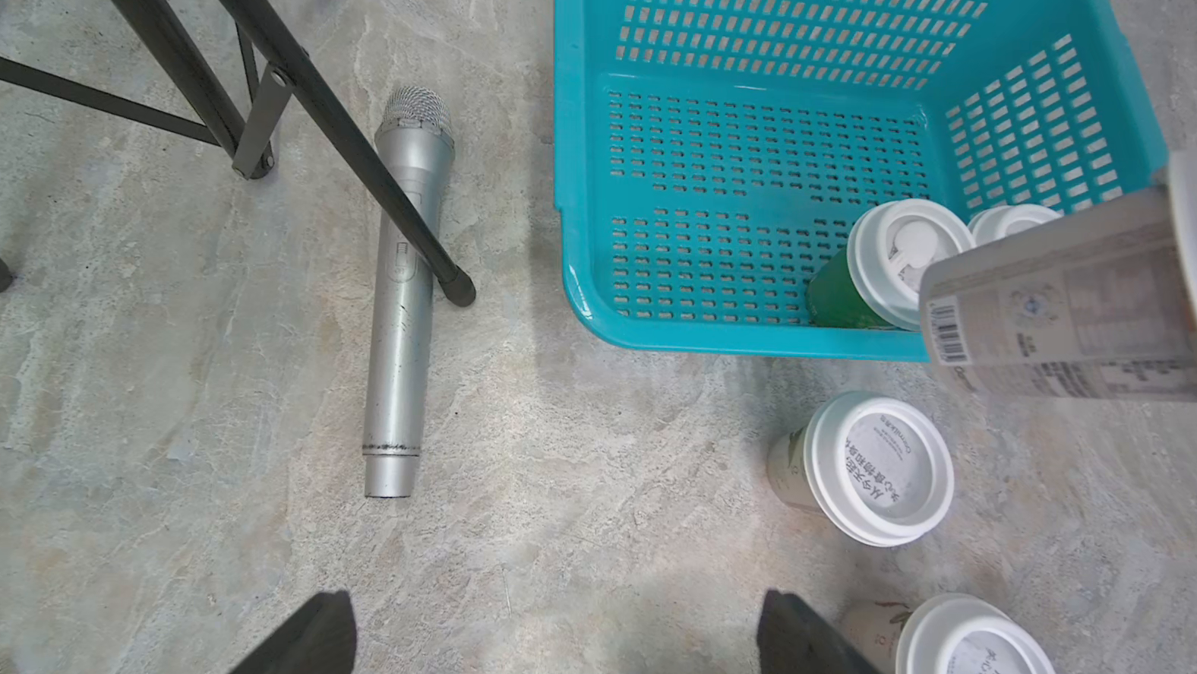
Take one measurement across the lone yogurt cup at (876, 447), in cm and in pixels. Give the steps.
Actual size ≈ 7.0 cm
Edges: (833, 527), (902, 401)
Apparent size = √((902 - 833)² + (527 - 401)²) = 144 px
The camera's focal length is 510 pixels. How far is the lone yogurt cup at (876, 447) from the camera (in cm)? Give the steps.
Distance = focal length · actual size / apparent size = 510 · 7.0 / 144 = 24.8 cm
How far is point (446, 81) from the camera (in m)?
0.37
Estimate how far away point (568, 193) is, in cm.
24.0
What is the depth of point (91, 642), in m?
0.25
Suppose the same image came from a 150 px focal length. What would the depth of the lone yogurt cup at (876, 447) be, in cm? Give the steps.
Distance = focal length · actual size / apparent size = 150 · 7.0 / 144 = 7.3 cm
